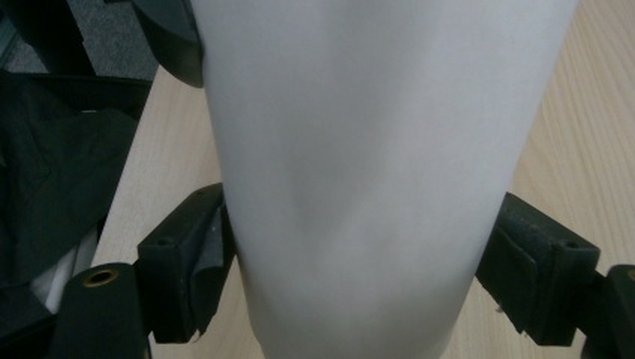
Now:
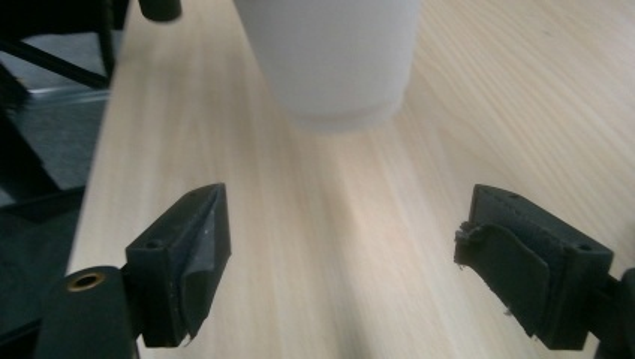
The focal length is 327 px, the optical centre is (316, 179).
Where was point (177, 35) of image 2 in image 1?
out of view
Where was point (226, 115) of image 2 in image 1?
hidden
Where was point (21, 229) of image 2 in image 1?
[59, 114]
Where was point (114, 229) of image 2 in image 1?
[165, 167]
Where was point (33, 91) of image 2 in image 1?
out of view
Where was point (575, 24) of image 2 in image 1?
out of view
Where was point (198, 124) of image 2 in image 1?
hidden
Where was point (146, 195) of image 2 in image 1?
[203, 139]
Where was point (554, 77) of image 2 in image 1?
out of view
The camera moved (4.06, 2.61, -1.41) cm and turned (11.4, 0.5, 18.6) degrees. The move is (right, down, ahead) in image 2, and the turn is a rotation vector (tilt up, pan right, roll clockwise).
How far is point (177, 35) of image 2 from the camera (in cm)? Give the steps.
Same point in image 1: out of view, so can't triangulate
Estimated depth ≈ 29.4 cm
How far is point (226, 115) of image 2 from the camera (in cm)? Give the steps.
Same point in image 1: hidden, so can't triangulate
Estimated depth ≈ 23.9 cm
